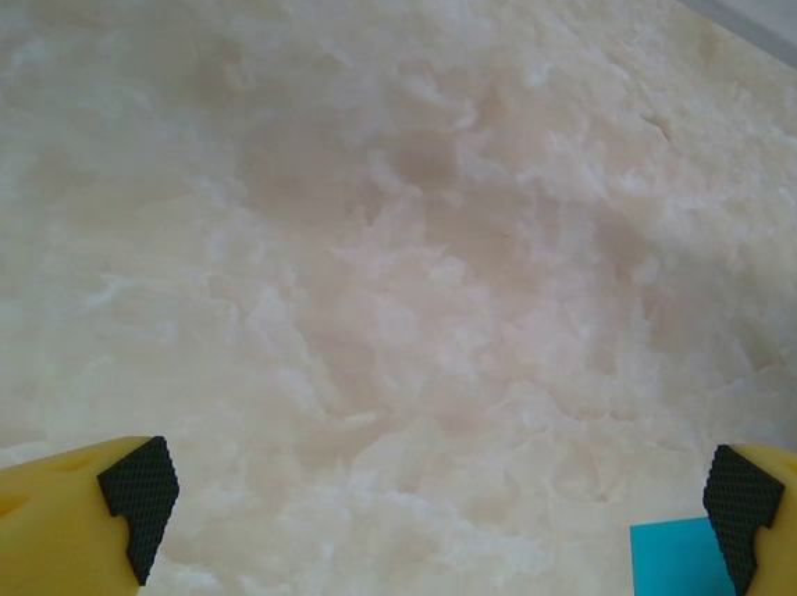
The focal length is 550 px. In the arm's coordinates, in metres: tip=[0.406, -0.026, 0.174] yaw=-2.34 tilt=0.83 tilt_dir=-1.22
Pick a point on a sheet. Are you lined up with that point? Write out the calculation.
Sheet: at (675, 559)
Going straight down, the gripper lands at: (278, 438)
Error right in the image ≈ 0.217 m
Error up in the image ≈ -0.064 m
Image right, in the arm's axes = (cos(yaw), sin(yaw)) = (cos(-2.34), sin(-2.34)) = (-0.696, -0.718)
Image up, in the arm's axes = (-sin(yaw), cos(yaw)) = (0.718, -0.696)
Move = error right × image right + error up × image up = 0.217 × (-0.696, -0.718) + (-0.064) × (0.718, -0.696) = (-0.197, -0.111) m
Target = tip + move = (0.406, -0.026) + (-0.197, -0.111) = (0.209, -0.137) m
Distance to move = √((-0.197)² + (-0.111)²) = 0.226 m
Lined up (within 0.02 m)? 0.226 ≥ 0.02, so no
